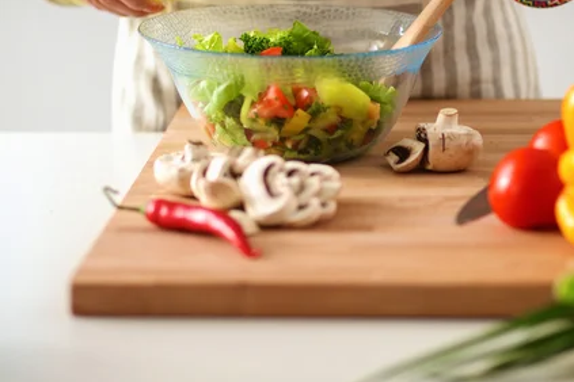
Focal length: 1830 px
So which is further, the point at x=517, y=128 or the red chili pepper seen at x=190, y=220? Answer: The point at x=517, y=128
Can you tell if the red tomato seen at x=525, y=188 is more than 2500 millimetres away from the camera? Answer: No
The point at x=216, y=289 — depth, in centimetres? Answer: 109.7 centimetres
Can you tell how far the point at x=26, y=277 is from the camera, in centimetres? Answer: 115.6 centimetres
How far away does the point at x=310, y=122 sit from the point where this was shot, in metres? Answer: 1.287 metres
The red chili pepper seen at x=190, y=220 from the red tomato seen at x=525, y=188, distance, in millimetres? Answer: 213 millimetres
